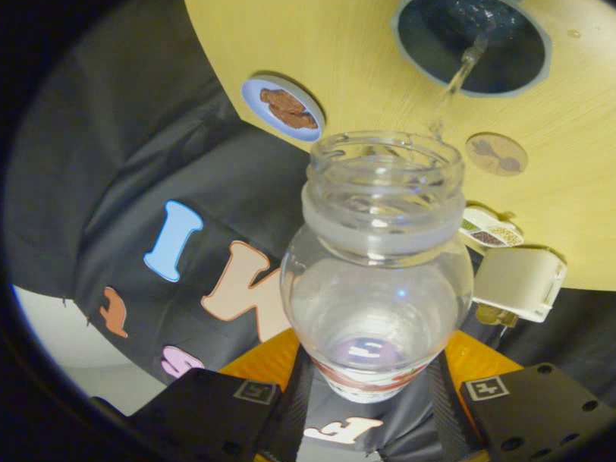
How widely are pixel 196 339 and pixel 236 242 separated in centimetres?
43.7

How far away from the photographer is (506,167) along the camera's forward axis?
0.24 m

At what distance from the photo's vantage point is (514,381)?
0.05 m

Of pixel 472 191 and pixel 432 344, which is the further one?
pixel 472 191

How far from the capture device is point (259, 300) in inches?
28.28

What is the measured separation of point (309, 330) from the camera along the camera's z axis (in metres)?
0.08

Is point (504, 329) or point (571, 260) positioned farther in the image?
point (504, 329)

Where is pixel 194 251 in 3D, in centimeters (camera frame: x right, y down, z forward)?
(-36.8, 7.4, 73.7)

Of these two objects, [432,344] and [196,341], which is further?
[196,341]

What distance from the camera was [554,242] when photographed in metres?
0.30

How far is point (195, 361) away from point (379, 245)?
3.241 ft

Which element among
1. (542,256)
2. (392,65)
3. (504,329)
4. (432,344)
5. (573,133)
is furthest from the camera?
(504,329)

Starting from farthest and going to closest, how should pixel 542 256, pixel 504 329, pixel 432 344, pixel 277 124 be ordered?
pixel 504 329, pixel 277 124, pixel 542 256, pixel 432 344

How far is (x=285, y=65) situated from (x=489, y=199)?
42.2cm

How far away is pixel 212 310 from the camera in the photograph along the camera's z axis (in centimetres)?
73.0

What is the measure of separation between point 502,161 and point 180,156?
2.895 ft

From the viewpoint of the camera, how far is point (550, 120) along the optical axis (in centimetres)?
12.6

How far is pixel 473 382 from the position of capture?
5.8cm

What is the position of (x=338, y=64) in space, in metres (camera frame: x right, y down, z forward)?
(0.021, -0.238, 0.243)

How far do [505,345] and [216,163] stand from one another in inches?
49.18

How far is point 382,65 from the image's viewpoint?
21.0cm

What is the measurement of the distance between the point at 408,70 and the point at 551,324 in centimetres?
97.1

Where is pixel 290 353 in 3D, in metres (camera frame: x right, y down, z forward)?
(-0.012, 0.065, 0.104)
